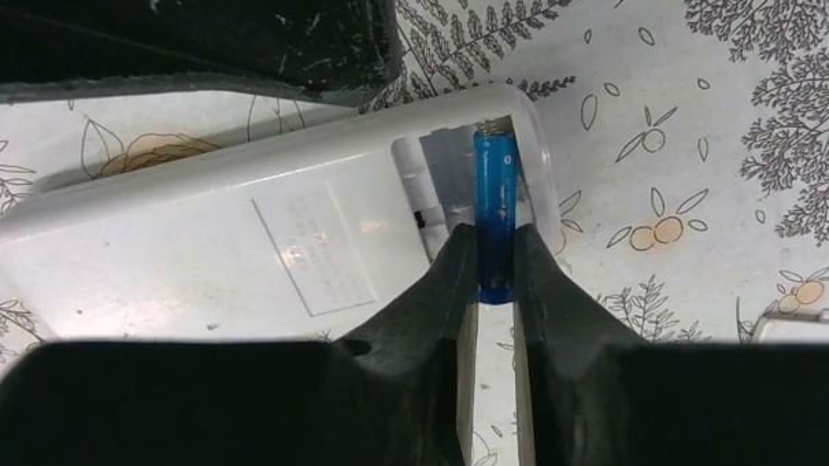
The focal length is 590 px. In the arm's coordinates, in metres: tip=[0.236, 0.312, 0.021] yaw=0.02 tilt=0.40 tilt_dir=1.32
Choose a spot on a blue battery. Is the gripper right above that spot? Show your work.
Blue battery: at (495, 147)
Spot straight below the gripper: (495, 233)
Gap right in the picture ≈ 0.000 m
Gap up in the picture ≈ 0.027 m
Picture right, in the arm's axes = (cos(yaw), sin(yaw)) = (cos(0.02), sin(0.02)) = (1.000, 0.020)
Picture up, in the arm's axes = (-sin(yaw), cos(yaw)) = (-0.020, 1.000)
Move = gap right · picture right + gap up · picture up = 0.000 · (1.000, 0.020) + 0.027 · (-0.020, 1.000) = (-0.001, 0.027) m
New position = tip + move = (0.236, 0.312) + (-0.001, 0.027) = (0.235, 0.339) m
Distance to move = √((-0.001)² + 0.027²) = 0.027 m
Lined up (within 0.02 m)? 0.027 ≥ 0.02, so no
